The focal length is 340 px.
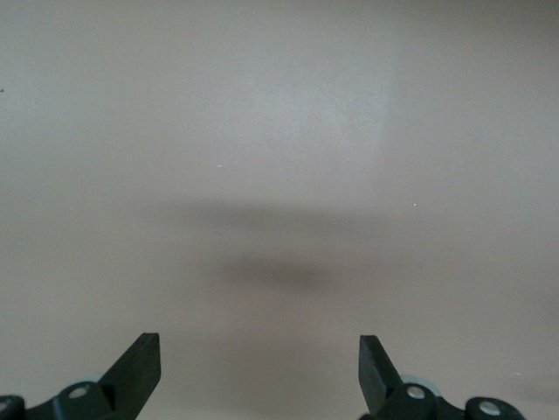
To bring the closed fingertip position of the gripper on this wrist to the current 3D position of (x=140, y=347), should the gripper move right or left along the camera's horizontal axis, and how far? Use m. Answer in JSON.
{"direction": "left", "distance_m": 0.046}

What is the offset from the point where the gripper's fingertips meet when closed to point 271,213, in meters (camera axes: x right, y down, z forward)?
(-0.005, -0.063, 0.315)

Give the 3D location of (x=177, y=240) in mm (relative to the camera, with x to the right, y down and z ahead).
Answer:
(-151, 38, 490)

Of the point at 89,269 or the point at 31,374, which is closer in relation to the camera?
the point at 89,269

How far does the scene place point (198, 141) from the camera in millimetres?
463

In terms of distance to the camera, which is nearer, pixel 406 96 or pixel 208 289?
pixel 406 96

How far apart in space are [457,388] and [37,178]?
70.0 cm

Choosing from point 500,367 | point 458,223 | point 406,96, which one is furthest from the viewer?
point 500,367

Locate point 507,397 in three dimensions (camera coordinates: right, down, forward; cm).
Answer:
(34.8, 28.4, 52.0)

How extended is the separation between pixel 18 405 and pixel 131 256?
426 millimetres

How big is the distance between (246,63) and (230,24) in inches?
2.03

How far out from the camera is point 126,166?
47.3 cm

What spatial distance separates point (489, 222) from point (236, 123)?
1.241ft

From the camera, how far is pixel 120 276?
0.50m

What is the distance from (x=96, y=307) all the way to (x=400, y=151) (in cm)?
50.2

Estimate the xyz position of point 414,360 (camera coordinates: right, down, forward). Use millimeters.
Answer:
(202, 223, 513)

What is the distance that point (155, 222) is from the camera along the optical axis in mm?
486

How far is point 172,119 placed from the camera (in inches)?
18.08

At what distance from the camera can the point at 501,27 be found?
0.43 metres

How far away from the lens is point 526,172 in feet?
1.50

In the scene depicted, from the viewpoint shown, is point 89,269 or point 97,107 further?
point 89,269

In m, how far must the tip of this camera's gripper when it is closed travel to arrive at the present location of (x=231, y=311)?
0.36

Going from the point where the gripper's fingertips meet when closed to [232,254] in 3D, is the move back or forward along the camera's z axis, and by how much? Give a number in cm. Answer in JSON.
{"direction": "forward", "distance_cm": 32.7}

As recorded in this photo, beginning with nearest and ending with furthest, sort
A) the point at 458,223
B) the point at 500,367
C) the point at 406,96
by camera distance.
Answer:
the point at 406,96 < the point at 458,223 < the point at 500,367

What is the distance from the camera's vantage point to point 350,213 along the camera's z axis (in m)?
0.48

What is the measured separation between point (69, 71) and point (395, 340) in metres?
0.60

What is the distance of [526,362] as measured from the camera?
1.668ft
